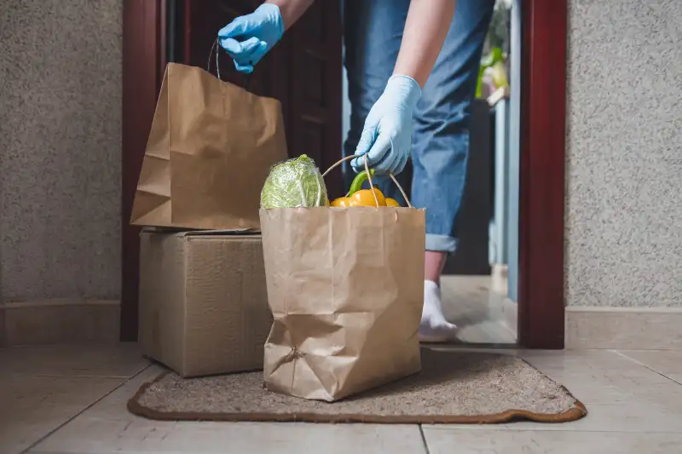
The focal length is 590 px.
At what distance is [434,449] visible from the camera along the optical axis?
31.4 inches

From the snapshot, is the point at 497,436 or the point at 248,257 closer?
the point at 497,436

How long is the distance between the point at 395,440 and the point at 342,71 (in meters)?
1.64

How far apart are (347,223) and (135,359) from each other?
678 millimetres

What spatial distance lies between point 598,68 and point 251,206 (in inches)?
37.7

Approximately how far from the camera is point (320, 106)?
7.03ft

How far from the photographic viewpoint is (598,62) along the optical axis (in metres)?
1.51

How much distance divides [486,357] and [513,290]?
1.78ft

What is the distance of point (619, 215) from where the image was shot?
1512mm

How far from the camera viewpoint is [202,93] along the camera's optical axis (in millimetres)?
1223

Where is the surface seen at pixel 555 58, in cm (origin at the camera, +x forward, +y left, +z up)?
(151, -55, 43)

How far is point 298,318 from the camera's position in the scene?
0.97m

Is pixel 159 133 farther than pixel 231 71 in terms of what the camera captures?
No

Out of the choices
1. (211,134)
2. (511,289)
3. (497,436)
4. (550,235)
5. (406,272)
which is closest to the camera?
(497,436)

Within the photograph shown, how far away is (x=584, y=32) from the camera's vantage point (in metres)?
1.51

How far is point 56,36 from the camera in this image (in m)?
1.50

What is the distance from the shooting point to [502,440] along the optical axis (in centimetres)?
83

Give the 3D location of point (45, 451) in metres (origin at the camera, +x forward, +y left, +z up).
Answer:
(0.78, 0.39, -0.30)

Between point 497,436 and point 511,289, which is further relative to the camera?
point 511,289

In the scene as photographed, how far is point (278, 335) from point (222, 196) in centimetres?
38

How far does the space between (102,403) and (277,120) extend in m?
0.71

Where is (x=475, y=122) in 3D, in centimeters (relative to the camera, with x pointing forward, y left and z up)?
(332, -76, 59)

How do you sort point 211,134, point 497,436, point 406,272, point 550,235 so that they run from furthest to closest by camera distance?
point 550,235
point 211,134
point 406,272
point 497,436
